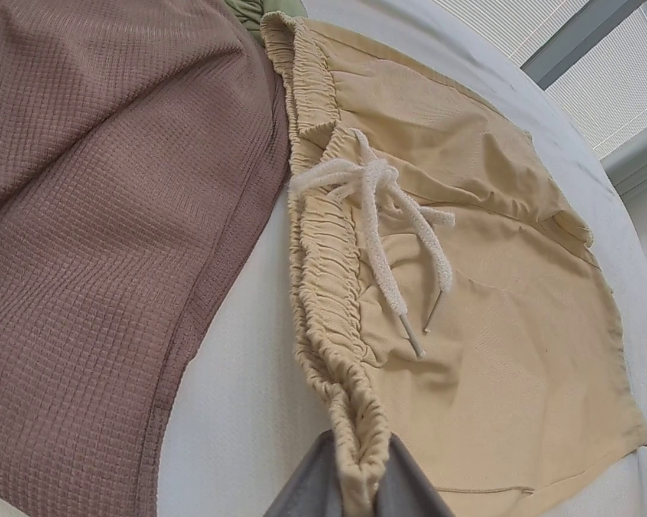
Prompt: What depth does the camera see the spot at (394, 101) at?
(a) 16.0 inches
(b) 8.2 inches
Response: (b)

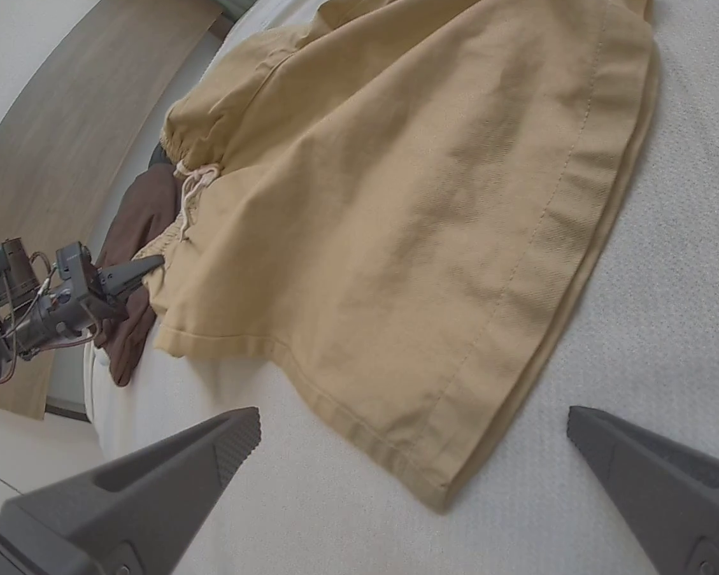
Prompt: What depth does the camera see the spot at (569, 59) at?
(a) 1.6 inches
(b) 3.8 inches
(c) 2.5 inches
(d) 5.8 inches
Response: (b)

